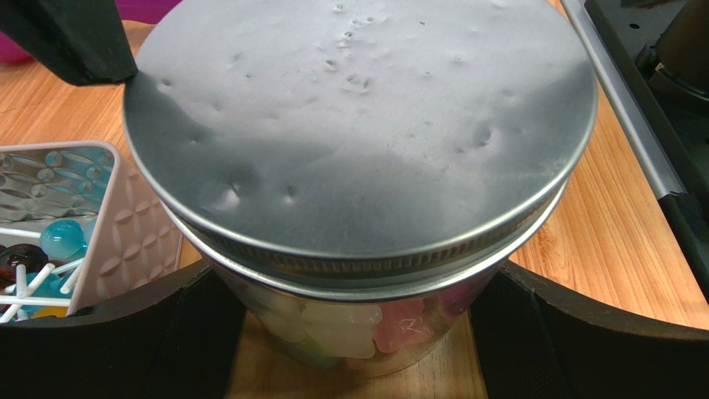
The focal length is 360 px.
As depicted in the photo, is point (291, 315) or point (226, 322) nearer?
point (291, 315)

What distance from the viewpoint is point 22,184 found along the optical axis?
138 millimetres

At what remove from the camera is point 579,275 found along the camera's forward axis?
14.8cm

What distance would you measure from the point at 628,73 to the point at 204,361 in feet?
0.85

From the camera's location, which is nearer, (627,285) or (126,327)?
(126,327)

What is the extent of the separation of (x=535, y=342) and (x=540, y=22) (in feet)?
0.25

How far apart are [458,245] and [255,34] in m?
0.06

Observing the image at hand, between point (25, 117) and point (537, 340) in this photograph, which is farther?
point (25, 117)

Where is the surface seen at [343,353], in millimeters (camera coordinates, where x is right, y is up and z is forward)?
(-4, -38, 91)

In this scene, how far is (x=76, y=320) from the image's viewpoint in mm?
68

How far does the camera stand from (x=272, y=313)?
0.246ft

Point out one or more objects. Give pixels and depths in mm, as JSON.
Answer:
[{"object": "lollipop tray", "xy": [124, 241], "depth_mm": 114}, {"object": "dented metal lid", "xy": [358, 125], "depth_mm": 57}]

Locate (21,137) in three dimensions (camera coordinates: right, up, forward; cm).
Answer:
(-18.0, 3.5, 19.0)

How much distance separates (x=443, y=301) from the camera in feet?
0.23

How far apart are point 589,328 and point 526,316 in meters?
0.03

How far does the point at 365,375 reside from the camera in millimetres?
121

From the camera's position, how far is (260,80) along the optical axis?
0.206ft

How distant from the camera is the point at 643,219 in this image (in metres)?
0.16
